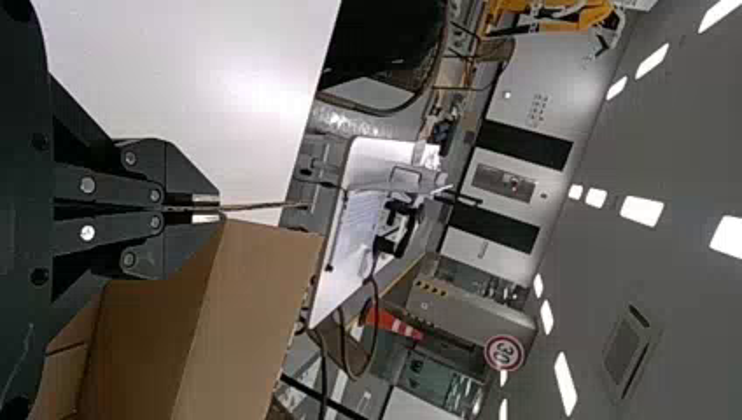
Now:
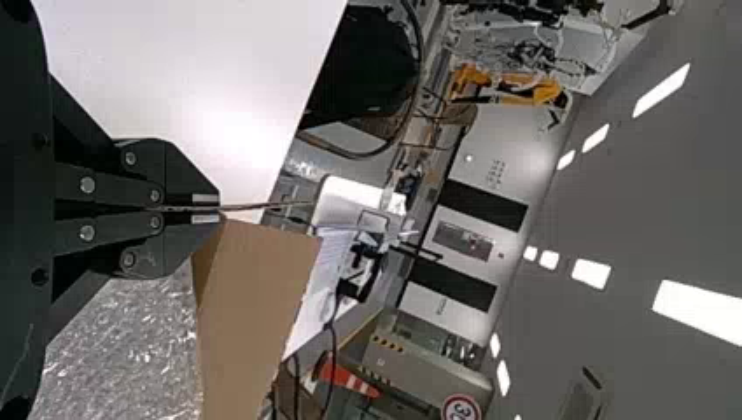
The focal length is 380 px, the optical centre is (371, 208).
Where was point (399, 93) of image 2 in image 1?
[422, 44]
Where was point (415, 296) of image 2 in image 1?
[456, 241]
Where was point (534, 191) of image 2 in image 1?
[580, 125]
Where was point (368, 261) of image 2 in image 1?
[402, 217]
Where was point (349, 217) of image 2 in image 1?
[380, 176]
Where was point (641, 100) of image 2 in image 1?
[710, 11]
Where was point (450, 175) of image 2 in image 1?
[488, 116]
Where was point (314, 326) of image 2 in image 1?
[354, 282]
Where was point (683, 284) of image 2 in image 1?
out of view
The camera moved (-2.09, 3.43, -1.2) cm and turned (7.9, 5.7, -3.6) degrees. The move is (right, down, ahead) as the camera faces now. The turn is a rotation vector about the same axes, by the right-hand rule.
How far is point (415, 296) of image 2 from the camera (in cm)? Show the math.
Same point in image 1: (456, 241)
Lens distortion: small
With the camera's turn undone = (456, 241) rotated by (-7.9, -5.7, 3.6) degrees = (415, 298)
Disparity in y = 298 - 296 = 2 px, too small to triangulate
Depth: about 968.1 cm
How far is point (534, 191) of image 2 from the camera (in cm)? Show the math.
Same point in image 1: (580, 125)
Lens distortion: small
With the camera's turn undone = (580, 125) rotated by (-7.9, -5.7, 3.6) degrees = (533, 192)
Disparity in x = 533 - 534 = -1 px, too small to triangulate
Depth: about 899.8 cm
